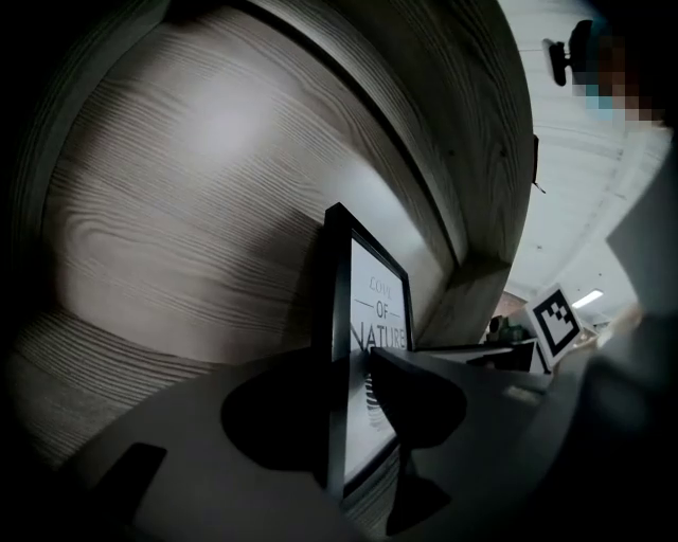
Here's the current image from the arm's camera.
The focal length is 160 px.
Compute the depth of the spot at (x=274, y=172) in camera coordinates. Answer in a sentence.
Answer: I'd estimate 0.096 meters.
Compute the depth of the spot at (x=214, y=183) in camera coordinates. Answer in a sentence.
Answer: I'd estimate 0.077 meters.
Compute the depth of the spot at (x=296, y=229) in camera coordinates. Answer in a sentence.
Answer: I'd estimate 0.119 meters.
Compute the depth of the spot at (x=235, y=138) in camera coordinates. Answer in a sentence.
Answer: I'd estimate 0.073 meters.
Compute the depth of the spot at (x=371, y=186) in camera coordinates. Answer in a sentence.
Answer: I'd estimate 0.145 meters.
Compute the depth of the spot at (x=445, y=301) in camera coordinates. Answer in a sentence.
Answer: I'd estimate 0.369 meters.
